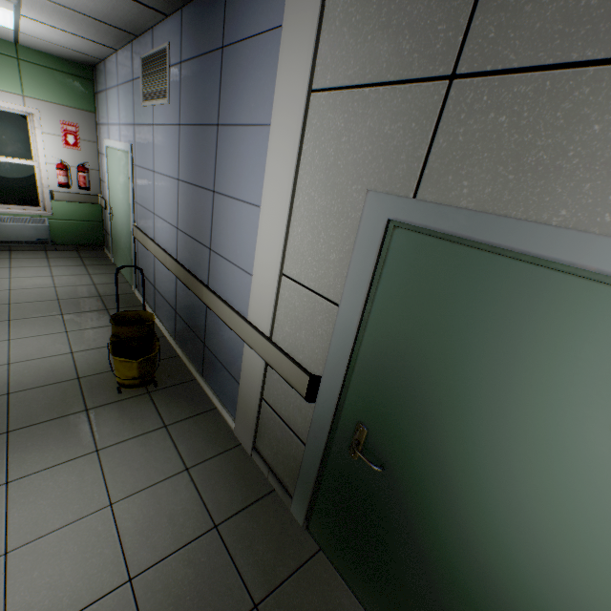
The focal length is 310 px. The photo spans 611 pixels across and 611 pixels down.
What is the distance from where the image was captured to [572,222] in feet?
2.91

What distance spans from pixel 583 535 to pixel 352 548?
1214 mm

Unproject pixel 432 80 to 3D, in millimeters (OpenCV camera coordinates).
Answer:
(472, -832, 1131)

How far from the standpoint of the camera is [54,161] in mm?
5570

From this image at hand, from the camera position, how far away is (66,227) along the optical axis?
19.9 ft

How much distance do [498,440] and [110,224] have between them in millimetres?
6764

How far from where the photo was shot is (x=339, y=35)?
142 cm

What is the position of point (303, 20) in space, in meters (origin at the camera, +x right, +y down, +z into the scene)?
(-0.01, -1.43, 1.54)

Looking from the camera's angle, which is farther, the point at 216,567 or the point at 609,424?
the point at 216,567

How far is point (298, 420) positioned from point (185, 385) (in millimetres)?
1682

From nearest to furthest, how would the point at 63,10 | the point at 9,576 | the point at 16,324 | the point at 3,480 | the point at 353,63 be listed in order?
the point at 353,63 → the point at 9,576 → the point at 3,480 → the point at 63,10 → the point at 16,324

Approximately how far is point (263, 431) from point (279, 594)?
0.95 metres

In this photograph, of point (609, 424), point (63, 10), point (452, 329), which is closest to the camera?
point (609, 424)

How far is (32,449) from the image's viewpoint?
7.44ft

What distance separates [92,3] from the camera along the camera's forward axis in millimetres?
2779

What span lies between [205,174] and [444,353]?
237 centimetres

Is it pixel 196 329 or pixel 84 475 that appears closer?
pixel 84 475

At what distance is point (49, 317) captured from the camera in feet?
12.8

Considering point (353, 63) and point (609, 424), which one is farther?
point (353, 63)

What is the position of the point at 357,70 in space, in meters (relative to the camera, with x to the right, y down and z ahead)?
(0.23, -1.05, 1.37)

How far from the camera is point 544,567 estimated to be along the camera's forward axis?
104 centimetres

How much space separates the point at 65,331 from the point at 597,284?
467 centimetres

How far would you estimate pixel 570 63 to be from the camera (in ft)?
2.79
